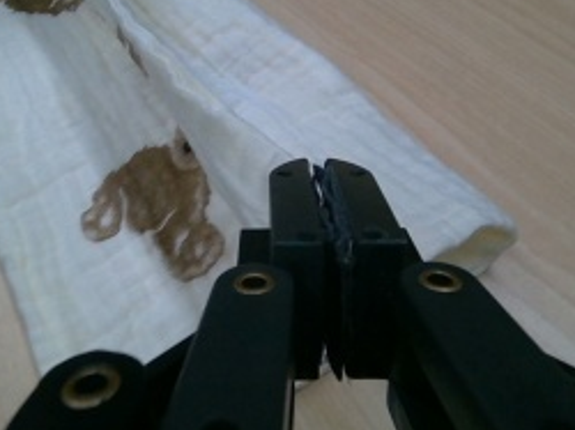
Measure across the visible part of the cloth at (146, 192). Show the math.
True size ≈ 16.2 cm
Opposite edges: (28, 331), (284, 33)
Size in pixels = √((284 − 28)² + (331 − 33)²) = 393 px
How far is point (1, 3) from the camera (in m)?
0.280
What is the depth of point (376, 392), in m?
0.155
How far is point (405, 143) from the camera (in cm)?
19.8
